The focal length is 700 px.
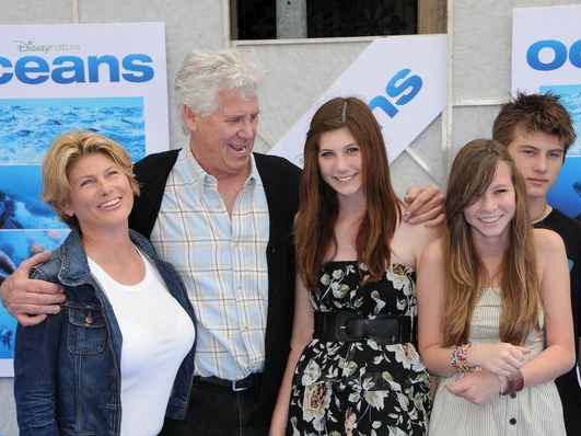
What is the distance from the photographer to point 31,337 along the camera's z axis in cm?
183

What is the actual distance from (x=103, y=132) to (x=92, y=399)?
2348 millimetres

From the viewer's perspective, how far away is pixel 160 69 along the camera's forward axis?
12.7ft

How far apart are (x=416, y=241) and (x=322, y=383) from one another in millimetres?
515

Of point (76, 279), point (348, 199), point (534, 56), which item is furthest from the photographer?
point (534, 56)

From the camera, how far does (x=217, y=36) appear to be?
13.0 feet

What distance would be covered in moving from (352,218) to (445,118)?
183cm

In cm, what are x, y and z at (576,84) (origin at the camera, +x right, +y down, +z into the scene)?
(150, -70, 364)

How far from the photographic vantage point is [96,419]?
1.90m

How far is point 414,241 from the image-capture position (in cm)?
213

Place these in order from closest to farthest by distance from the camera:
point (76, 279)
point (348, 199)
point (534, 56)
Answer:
point (76, 279) → point (348, 199) → point (534, 56)

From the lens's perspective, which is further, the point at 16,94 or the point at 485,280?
the point at 16,94

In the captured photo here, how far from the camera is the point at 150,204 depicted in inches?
87.5

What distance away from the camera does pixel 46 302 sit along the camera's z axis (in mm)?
1830

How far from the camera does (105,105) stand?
155 inches

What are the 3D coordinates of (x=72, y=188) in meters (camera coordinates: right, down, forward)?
(-0.60, -0.08, 1.93)

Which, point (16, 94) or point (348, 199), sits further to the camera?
point (16, 94)

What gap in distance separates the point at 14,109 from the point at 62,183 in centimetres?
232

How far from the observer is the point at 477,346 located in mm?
1887

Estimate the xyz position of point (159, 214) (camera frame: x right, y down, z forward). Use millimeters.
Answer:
(-418, -12, 2234)

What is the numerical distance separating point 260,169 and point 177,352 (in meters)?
0.69

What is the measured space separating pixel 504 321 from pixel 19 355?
1.31 meters

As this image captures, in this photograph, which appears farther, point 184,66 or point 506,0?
point 506,0
